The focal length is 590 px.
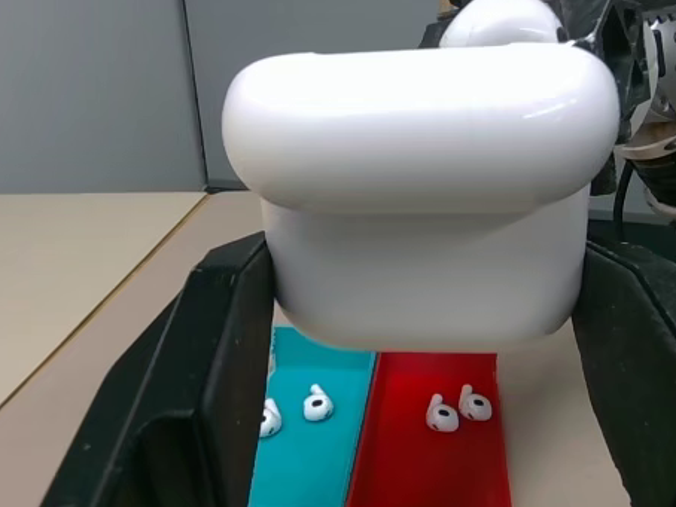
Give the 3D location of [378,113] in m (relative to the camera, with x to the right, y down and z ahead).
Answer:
(0.005, -0.017, 0.072)

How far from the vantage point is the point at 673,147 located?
10.22 inches

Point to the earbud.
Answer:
[499, 17]

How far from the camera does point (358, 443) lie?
11.47 inches

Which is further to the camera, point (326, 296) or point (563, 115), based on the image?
point (326, 296)

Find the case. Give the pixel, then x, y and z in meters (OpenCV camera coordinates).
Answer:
(425, 210), at (0.012, -0.006, 0.079)

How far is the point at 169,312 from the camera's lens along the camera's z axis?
7.6cm

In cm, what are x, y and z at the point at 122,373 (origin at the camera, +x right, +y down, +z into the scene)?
(-2.4, 1.3, 6.7)

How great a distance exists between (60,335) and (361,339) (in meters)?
0.426

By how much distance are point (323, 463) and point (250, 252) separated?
0.802ft

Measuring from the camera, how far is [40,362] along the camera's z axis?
0.429 meters

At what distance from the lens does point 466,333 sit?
3.65 inches

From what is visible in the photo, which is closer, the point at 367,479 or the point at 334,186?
the point at 334,186

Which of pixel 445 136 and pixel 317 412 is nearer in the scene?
pixel 445 136

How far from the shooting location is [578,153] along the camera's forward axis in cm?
7.0

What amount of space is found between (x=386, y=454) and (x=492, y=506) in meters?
0.066

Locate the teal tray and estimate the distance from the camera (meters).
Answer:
(313, 457), 0.317 meters

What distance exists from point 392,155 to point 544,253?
0.095 feet

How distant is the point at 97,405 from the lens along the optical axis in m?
0.065

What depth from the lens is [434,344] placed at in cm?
9.5
